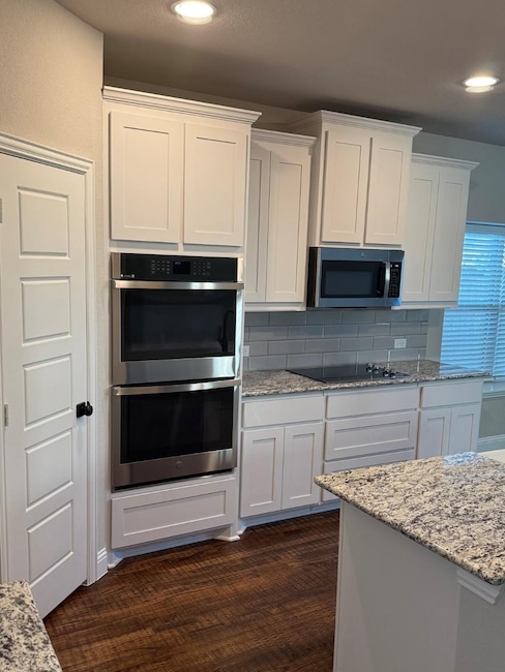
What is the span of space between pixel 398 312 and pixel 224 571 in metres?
2.52

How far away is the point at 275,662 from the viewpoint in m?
2.42

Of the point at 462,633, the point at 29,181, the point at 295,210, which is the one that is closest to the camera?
the point at 462,633

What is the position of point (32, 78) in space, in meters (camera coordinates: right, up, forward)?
(-0.86, 1.01, 2.39)

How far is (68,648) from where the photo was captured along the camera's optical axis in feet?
8.12

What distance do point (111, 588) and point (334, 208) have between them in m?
2.55

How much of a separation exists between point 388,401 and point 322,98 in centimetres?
199

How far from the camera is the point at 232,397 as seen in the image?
3.38 meters

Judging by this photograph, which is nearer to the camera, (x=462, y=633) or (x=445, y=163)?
(x=462, y=633)

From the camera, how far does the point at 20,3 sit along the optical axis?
7.50 ft

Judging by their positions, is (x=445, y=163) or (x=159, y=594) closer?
(x=159, y=594)

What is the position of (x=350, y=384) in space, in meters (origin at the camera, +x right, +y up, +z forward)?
(0.63, -0.31, 3.83)

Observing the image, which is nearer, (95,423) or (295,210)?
(95,423)

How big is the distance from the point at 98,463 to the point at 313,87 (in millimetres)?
2416

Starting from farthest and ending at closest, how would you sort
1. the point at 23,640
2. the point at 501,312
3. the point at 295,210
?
1. the point at 501,312
2. the point at 295,210
3. the point at 23,640

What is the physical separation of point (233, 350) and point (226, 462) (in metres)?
0.65

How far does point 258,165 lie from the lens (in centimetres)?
357

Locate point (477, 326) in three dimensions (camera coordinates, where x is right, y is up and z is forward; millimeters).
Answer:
(2019, 87, 5370)

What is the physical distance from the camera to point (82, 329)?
2.79 meters

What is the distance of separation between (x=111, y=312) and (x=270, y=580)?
160 cm

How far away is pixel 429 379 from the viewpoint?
13.6 ft

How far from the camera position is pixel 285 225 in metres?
3.72

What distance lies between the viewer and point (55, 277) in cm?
257
